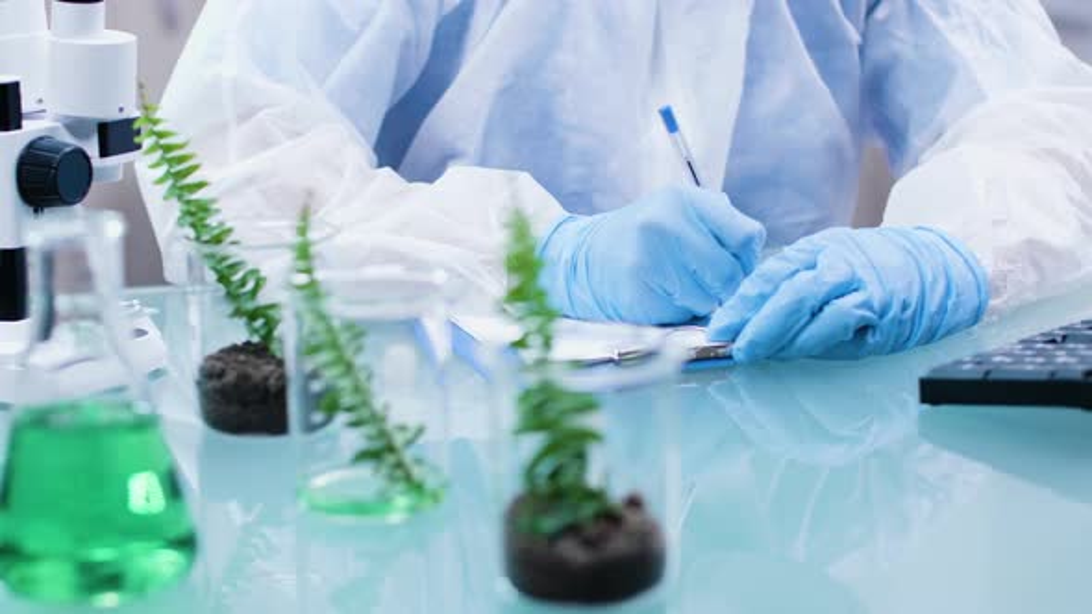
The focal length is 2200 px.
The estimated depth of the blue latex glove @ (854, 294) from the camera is 1.24 m.
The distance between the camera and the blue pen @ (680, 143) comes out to 1.61 m.
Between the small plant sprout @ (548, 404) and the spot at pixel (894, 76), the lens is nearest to the small plant sprout @ (548, 404).
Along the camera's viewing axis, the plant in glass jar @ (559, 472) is 0.78 m out.
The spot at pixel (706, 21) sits 1.67 m from the camera.
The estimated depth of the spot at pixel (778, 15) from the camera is 1.73 m.
